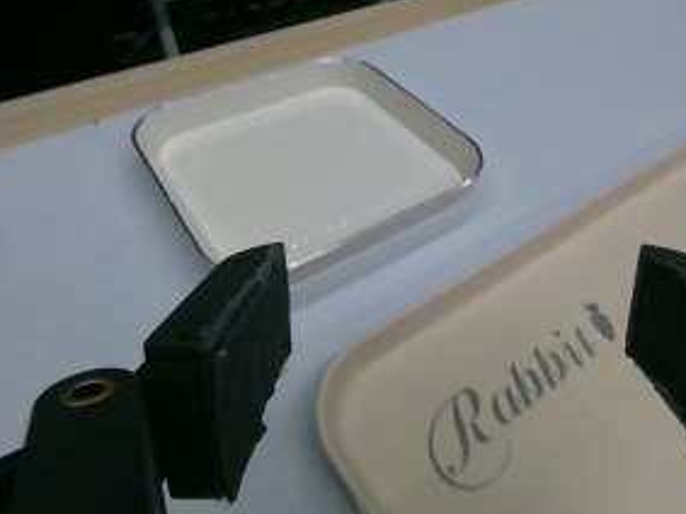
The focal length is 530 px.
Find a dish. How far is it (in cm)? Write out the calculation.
Position in the image: (301, 166)
Edge pixels: (180, 219), (418, 99)
Size in pixels = √((418 − 180)² + (219 − 99)²) = 267 px
Real size ≈ 15.6 cm
Depth = focal length × real size / size in pixels = 530 × 15.6 / 267 = 31.0 cm
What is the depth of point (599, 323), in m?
0.235
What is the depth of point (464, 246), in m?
0.270
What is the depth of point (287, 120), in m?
0.338
